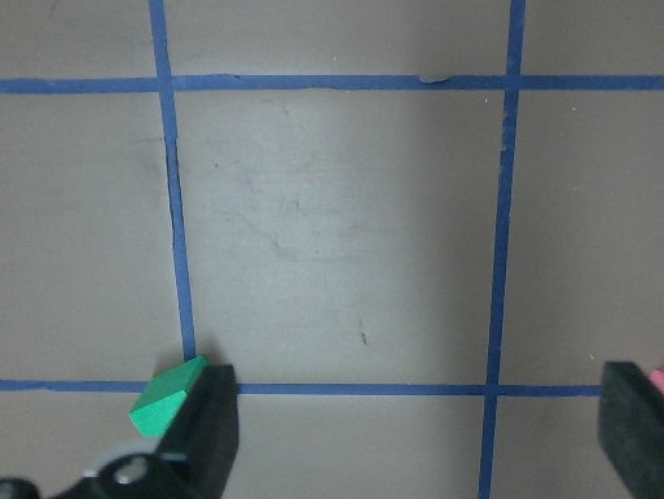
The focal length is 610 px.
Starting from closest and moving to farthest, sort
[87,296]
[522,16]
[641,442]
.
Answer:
[641,442]
[522,16]
[87,296]

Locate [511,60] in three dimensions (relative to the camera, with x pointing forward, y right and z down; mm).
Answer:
(404, 123, -130)

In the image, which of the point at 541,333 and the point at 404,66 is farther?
the point at 541,333

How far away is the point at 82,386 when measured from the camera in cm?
51.5

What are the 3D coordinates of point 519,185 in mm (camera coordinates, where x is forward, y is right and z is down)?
(431, 136, -46)

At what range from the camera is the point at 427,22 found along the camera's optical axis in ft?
1.31

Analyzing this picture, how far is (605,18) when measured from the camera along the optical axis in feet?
1.27

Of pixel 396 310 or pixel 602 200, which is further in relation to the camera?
pixel 396 310

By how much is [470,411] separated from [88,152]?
0.36 meters

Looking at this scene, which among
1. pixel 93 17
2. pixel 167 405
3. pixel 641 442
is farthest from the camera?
pixel 167 405

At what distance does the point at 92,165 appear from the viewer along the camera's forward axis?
45.3 cm

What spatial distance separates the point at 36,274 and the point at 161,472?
16.97 inches

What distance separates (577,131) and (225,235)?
268mm

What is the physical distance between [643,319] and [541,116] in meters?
0.18

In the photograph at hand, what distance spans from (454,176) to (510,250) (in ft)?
0.23

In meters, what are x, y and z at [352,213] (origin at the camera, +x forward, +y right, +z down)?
(0.449, 0.015, -0.027)

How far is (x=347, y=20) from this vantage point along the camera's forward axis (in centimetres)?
40.5

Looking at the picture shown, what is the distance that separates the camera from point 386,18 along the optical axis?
402 millimetres

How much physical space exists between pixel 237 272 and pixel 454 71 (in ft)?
0.72

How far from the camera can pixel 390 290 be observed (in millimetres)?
466

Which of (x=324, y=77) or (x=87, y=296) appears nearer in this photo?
(x=324, y=77)

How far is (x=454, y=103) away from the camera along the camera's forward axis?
41.6 cm

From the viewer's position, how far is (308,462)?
0.52 meters
